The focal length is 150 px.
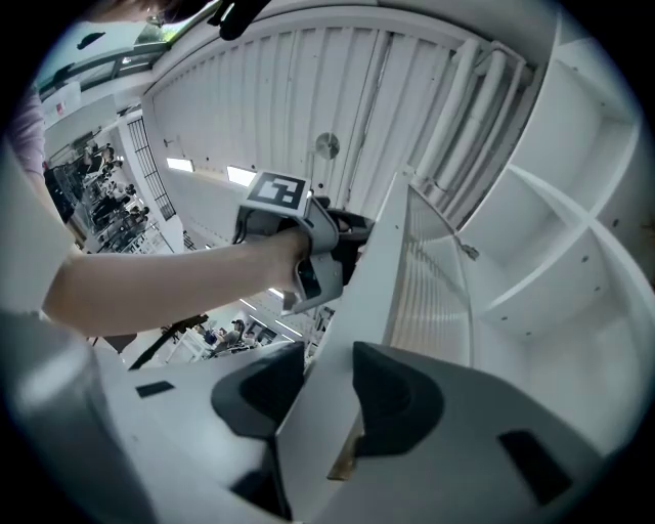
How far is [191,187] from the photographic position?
2.707 m

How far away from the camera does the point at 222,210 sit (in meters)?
2.773

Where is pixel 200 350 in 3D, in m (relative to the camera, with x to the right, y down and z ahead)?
(-2.950, 2.013, 2.724)

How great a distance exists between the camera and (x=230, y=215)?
2.773 metres

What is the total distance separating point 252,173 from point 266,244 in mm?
1760

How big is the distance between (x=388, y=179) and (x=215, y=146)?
8.448 feet

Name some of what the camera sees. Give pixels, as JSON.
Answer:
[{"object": "door", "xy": [409, 277]}]

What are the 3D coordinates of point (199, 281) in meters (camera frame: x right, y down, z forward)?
(-0.110, 0.015, 0.110)

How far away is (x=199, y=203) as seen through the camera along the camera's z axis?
9.839 ft

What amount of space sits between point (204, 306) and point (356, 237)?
0.183 metres

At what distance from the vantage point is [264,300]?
542.3 cm

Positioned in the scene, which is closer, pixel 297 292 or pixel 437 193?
pixel 297 292

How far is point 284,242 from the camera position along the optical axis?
157mm

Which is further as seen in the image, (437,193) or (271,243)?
(437,193)

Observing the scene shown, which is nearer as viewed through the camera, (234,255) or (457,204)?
(234,255)

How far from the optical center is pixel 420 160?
3.432ft

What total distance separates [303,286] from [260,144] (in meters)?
2.170

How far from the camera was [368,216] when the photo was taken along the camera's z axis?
5.425 feet
